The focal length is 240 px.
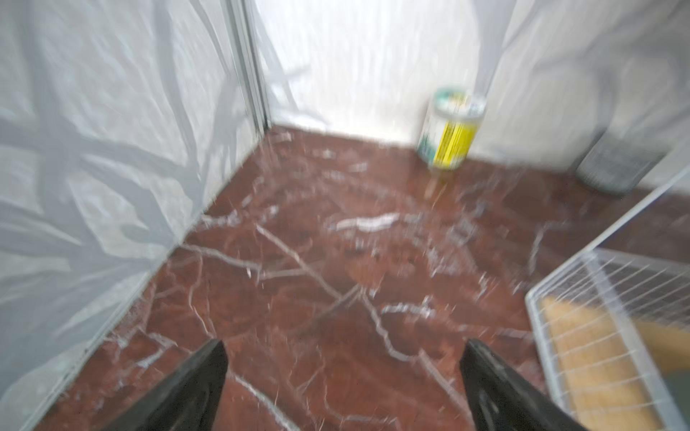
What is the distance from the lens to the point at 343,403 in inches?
7.82

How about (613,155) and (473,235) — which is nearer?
(473,235)

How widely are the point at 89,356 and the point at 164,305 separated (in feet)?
0.203

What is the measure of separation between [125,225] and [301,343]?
24.2 centimetres

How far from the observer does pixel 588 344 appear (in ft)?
0.767

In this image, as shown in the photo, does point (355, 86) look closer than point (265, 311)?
No

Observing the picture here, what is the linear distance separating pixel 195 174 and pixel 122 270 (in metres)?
0.151

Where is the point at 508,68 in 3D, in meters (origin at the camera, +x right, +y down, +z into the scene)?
(0.248, -0.205, 0.361)

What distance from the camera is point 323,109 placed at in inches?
18.21

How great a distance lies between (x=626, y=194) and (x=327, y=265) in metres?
0.485

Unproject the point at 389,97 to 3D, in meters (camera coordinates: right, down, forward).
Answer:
(0.082, -0.191, 0.423)

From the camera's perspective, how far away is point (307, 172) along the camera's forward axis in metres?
0.380

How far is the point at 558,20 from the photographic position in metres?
0.316

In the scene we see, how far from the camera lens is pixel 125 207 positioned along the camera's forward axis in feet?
0.907

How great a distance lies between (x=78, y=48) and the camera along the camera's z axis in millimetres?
212

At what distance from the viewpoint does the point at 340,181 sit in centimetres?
37.1

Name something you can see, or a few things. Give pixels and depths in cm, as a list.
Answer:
- small tin (449, 128): 35.9 cm

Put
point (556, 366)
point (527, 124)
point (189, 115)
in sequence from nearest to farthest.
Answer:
point (556, 366) < point (189, 115) < point (527, 124)
